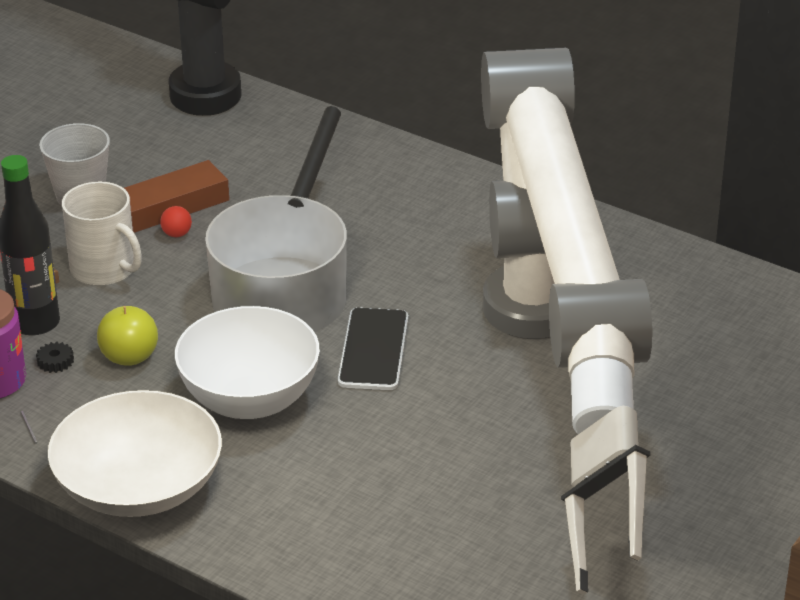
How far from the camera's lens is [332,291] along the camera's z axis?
266.1cm

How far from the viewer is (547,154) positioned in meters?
2.525

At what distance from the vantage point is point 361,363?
2.614 meters

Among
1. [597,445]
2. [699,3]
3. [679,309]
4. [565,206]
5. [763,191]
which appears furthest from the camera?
[699,3]

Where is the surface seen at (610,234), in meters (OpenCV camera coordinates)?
(0.269, -0.084, 2.832)

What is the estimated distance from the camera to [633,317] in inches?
93.95

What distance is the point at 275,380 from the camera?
2.595 m

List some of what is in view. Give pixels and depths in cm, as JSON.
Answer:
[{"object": "bottle", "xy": [27, 252], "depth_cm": 259.8}, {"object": "ball", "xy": [176, 221], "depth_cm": 280.4}]

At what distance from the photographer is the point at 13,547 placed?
11.058 ft

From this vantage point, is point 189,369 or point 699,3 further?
point 699,3

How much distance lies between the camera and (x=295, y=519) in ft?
7.921

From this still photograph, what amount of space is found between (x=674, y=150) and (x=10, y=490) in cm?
205.8

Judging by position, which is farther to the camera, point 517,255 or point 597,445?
point 517,255

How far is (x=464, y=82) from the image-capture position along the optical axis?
442.0 centimetres

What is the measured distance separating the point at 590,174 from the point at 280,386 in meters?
1.685

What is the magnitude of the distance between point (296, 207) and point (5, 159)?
0.377 meters

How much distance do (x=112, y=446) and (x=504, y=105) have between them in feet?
1.967

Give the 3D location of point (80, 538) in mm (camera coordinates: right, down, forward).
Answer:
(-487, 364, 3385)
